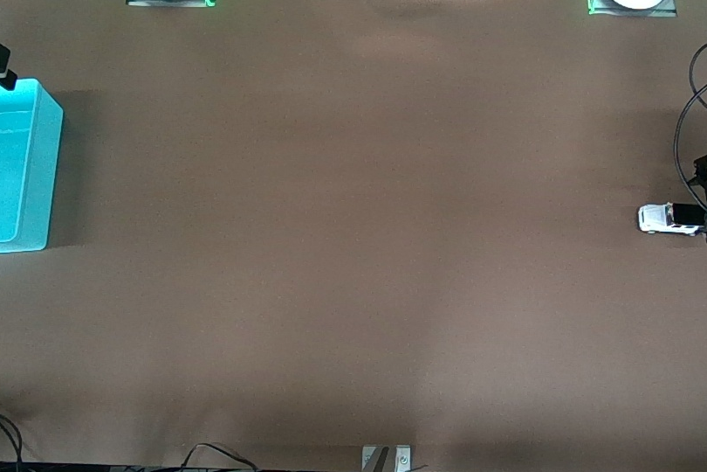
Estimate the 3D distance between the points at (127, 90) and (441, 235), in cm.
71.7
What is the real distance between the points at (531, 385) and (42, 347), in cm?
87.3
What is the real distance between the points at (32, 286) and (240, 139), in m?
0.47
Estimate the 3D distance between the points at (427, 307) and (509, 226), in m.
0.22
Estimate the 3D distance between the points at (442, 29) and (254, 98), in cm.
42.2
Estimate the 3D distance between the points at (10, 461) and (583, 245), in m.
1.06
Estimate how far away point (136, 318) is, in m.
1.03
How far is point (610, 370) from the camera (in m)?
1.00
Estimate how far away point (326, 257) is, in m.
1.07
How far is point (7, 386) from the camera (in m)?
1.00
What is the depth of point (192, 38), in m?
1.22
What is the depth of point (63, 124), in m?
1.15
